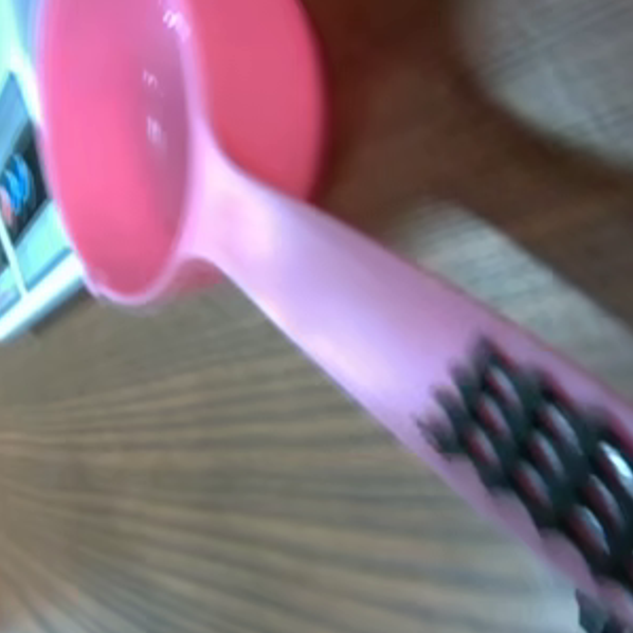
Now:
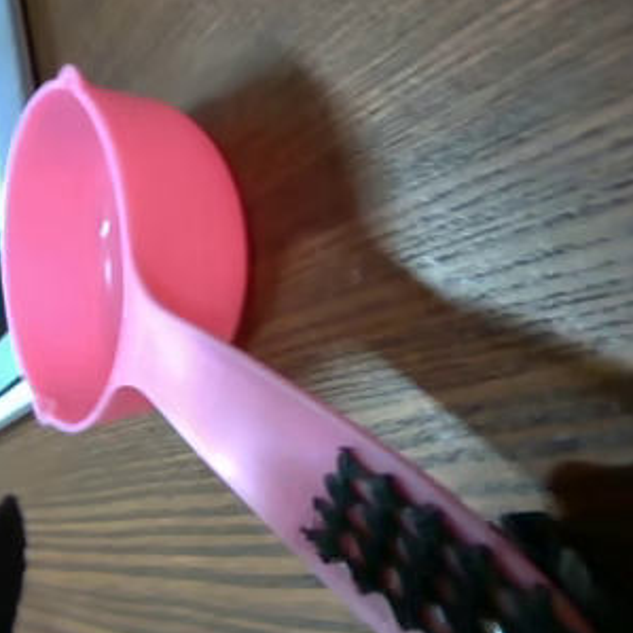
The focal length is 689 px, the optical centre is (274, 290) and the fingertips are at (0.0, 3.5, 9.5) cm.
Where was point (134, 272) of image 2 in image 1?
[205, 128]
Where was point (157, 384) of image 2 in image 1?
[235, 257]
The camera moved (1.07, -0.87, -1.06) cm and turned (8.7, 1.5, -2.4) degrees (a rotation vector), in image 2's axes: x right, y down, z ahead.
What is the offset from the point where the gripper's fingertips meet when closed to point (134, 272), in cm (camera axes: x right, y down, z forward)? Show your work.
Match in image 1: (205, 128)
Lens distortion: small
Corrected for the turn = (205, 128) rotated by (-8.7, -1.5, 2.4) degrees = (193, 232)
Parallax in x = 193 - 134 = 59 px
Pixels from centre = 193 - 274 = -81 px
Depth = (focal length * move right - pixels from centre * move ahead) / parallax = (689 * 1.07 - (-81) * (-1.06)) / 59 = (737.23 - 85.86) / 59 = 651.37 / 59 = 11.0 cm
Right of the camera = (x - centre x) * depth / focal length = (134 - 274) * 11.0 / 689 = -2.2 cm
Down from the camera = (y - centre y) * depth / focal length = (272 - 290) * 11.0 / 689 = -0.3 cm
Offset = (right, down, depth) - fingertips = (-2.2, -0.3, 11.0) - (0.0, 3.5, 9.5) = (-2.2, -3.8, 1.5) cm
Would the fingertips close on that exact spot? no
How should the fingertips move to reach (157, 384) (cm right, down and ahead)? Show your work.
Match in image 1: (235, 257)
Lens distortion: small
Corrected for the turn = (235, 257) rotated by (-8.7, -1.5, 2.4) degrees = (216, 360)
Parallax in x = 216 - 157 = 59 px
Pixels from centre = 216 - 274 = -58 px
Depth = (focal length * move right - pixels from centre * move ahead) / parallax = (689 * 1.07 - (-58) * (-1.06)) / 59 = (737.23 - 61.48) / 59 = 675.75 / 59 = 11.5 cm
Right of the camera = (x - centre x) * depth / focal length = (157 - 274) * 11.5 / 689 = -2.0 cm
Down from the camera = (y - centre y) * depth / focal length = (384 - 290) * 11.5 / 689 = 1.6 cm
Offset = (right, down, depth) - fingertips = (-2.0, 1.6, 11.5) - (0.0, 3.5, 9.5) = (-2.0, -1.9, 2.0) cm
Would the fingertips close on that exact spot? no
